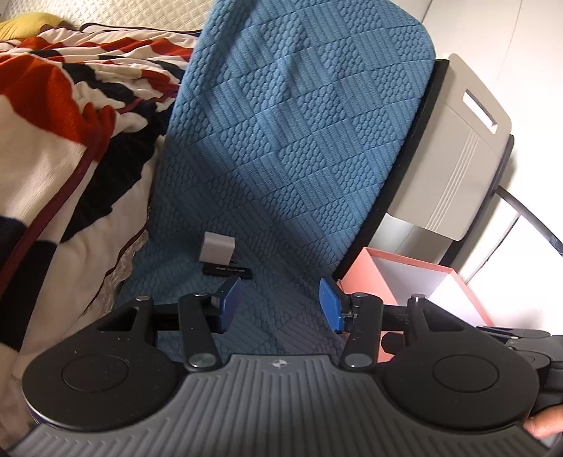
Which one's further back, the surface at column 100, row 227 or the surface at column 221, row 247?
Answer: surface at column 221, row 247
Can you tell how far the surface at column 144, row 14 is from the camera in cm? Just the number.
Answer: 80.0
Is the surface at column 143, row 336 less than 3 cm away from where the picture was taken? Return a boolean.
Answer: false
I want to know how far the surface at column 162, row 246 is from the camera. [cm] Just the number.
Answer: 40.3
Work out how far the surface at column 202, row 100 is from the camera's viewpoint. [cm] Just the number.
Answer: 32.6
